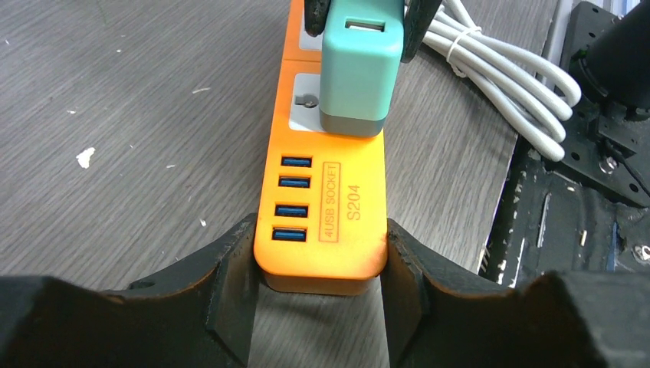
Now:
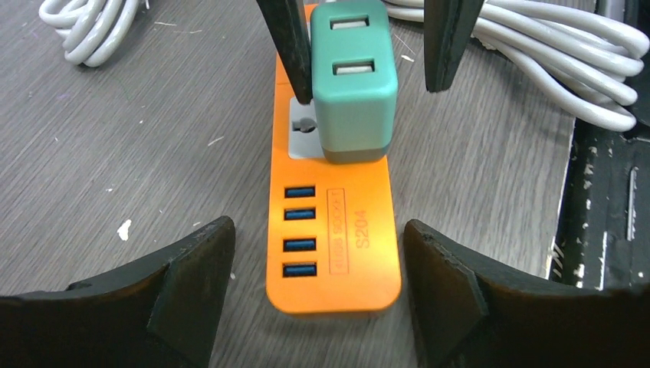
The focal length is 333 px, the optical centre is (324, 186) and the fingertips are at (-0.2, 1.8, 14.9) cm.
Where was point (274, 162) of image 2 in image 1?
[273, 129]
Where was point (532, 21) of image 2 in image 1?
[499, 55]
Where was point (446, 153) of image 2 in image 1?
[414, 151]
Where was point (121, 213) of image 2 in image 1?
[84, 139]
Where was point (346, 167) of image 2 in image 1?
[343, 142]
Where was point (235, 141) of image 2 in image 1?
[222, 95]
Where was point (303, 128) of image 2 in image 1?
[306, 103]
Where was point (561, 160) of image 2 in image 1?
[501, 176]
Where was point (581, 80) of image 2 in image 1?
[530, 110]
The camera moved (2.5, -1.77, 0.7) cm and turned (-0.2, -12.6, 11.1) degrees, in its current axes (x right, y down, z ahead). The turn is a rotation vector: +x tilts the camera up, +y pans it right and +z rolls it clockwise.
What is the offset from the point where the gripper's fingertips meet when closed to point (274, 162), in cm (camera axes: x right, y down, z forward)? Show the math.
Same point in image 1: (273, 129)
Lens distortion: small
With the camera's turn undone = (273, 129) rotated by (0.2, 12.6, -11.1) degrees = (336, 132)
Parallax in x = 336 − 274 = 62 px
Pixels from centre = 336 − 324 = 12 px
Depth = (focal length × move right − pixels from centre × move ahead) ÷ parallax = (333 × 2.5 − 12 × 0.7) ÷ 62 = (832.5 − 8.4) ÷ 62 = 824.1 ÷ 62 = 13.3 cm
Right of the camera = (x − centre x) × depth ÷ focal length = (274 − 324) × 13.3 ÷ 333 = -2.0 cm
Down from the camera = (y − centre y) × depth ÷ focal length = (162 − 186) × 13.3 ÷ 333 = -1.0 cm
From the fingertips = (right, down, depth) − fingertips = (-2.0, -1.0, 13.3) − (-0.2, 1.8, 14.9) = (-1.8, -2.8, -1.6) cm
Between the fingers? no
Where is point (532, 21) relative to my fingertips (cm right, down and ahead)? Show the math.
Same point in image 1: (499, 55)
Lens distortion: small
With the camera's turn undone = (499, 55) rotated by (0.2, 12.6, -11.1) degrees = (571, -10)
Parallax in x = 571 − 532 = 39 px
Pixels from centre = 571 − 324 = 247 px
Depth = (focal length × move right − pixels from centre × move ahead) ÷ parallax = (333 × 2.5 − 247 × 0.7) ÷ 39 = (832.5 − 172.9) ÷ 39 = 659.6 ÷ 39 = 16.9 cm
Right of the camera ≈ 10.7 cm
Down from the camera ≈ -8.5 cm
From the fingertips = (right, down, depth) − fingertips = (10.7, -8.5, 16.9) − (-0.2, 1.8, 14.9) = (10.9, -10.3, 2.0) cm
Between the fingers? no
